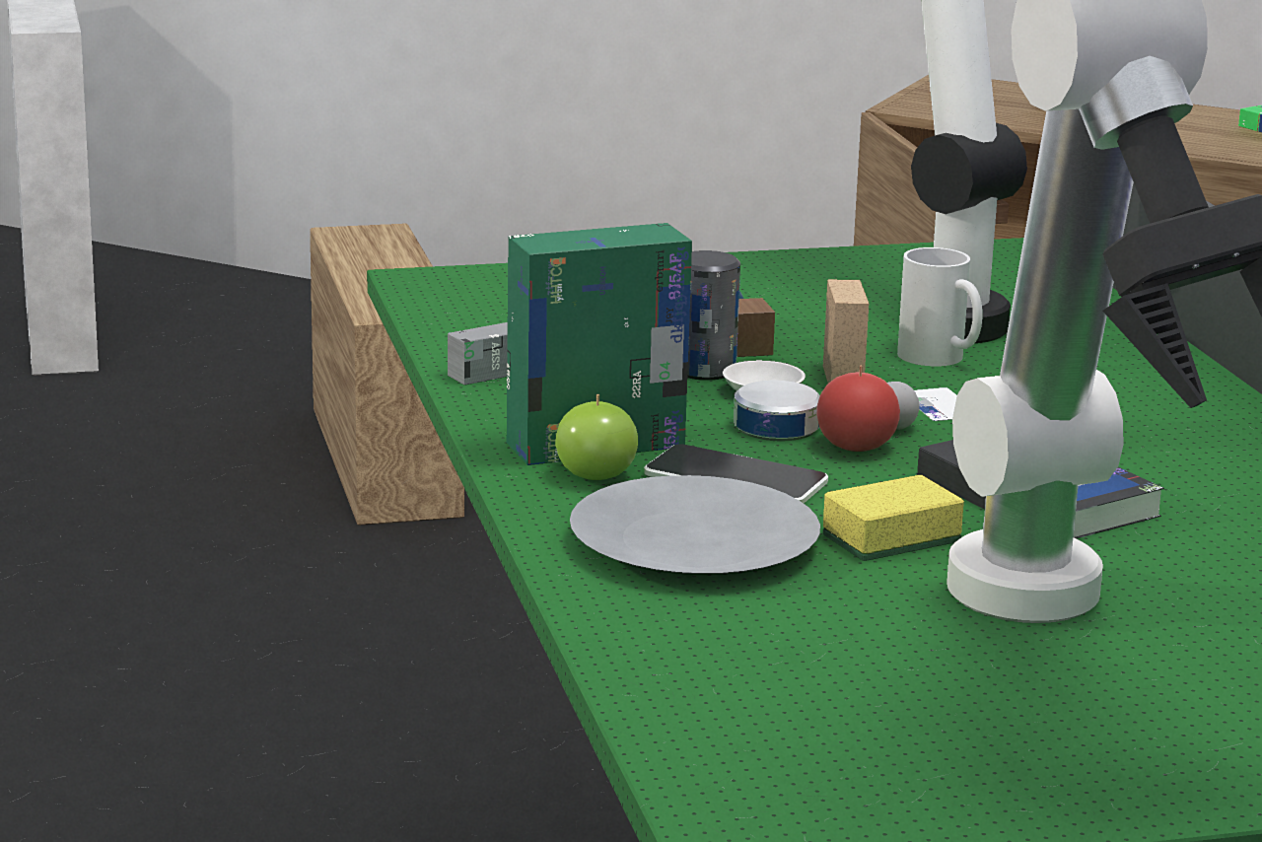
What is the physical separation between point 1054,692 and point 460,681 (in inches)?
82.81

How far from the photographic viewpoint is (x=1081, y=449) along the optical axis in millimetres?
2035

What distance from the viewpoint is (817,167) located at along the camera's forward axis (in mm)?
5253

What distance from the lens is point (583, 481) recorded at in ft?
7.66

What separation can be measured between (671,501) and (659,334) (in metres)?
0.18

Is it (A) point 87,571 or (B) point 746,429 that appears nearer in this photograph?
(B) point 746,429

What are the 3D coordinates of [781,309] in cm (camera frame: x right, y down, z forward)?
(16.9, -12.5, 283.3)

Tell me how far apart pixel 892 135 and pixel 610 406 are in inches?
60.12

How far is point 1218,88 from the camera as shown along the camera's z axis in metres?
4.84

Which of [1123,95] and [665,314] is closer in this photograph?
[1123,95]

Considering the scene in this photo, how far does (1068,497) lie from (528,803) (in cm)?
168.9

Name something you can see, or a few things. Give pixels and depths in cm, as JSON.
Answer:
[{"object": "phone", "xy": [737, 469], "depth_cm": 234.9}, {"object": "card", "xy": [937, 403], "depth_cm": 255.3}]

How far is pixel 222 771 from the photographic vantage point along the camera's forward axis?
3.67m

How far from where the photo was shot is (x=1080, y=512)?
87.84 inches

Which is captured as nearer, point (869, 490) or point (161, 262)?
point (869, 490)

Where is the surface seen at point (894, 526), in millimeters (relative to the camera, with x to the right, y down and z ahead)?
(228, 91, 2181)

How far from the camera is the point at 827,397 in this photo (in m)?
2.40

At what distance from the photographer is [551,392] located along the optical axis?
235.1cm
